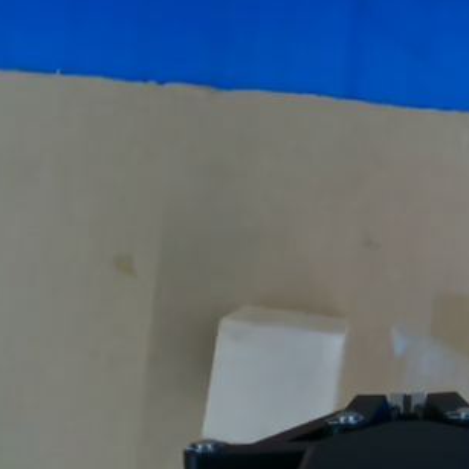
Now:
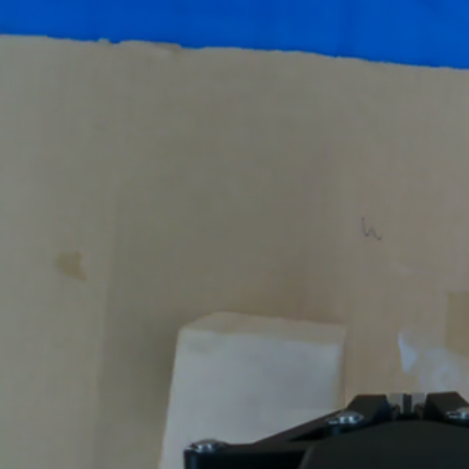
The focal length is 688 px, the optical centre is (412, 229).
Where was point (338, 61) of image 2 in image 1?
[345, 102]
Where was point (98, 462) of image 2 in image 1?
[145, 427]
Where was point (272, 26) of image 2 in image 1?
[291, 72]
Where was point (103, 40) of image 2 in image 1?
[151, 82]
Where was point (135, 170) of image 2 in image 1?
[177, 190]
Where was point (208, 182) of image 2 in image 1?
[237, 200]
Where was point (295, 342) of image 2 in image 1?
[311, 333]
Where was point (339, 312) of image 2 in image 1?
[343, 308]
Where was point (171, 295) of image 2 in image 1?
[206, 293]
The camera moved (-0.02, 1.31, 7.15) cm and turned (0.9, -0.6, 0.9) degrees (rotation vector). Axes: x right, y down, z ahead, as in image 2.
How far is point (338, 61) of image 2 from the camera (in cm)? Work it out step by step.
In image 1: (345, 102)
Lens distortion: small
Without the rotation = (345, 102) rotated by (-0.9, 0.6, -0.9) degrees = (351, 114)
Shift in y = 114 − 61 = 53 px
Pixels from centre = 114 − 229 = -115 px
Depth = (focal length × move down − pixels from centre × move ahead) ÷ shift = (688 × 1.31 − (-115) × 7.15) ÷ 53 = (901.28 − (-822.25)) ÷ 53 = 1723.53 ÷ 53 = 32.5 cm
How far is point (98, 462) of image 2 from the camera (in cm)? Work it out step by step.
In image 1: (145, 427)
Lens distortion: small
Without the rotation = (145, 427) rotated by (-0.9, 0.6, -0.9) degrees = (155, 442)
Shift in x = 155 − 98 = 57 px
Pixels from centre = 155 − 412 = -257 px
Depth = (focal length × move right − pixels from centre × move ahead) ÷ shift = (688 × (-0.02) − (-257) × 7.15) ÷ 57 = (-13.76 − (-1837.55)) ÷ 57 = 1823.79 ÷ 57 = 32.0 cm
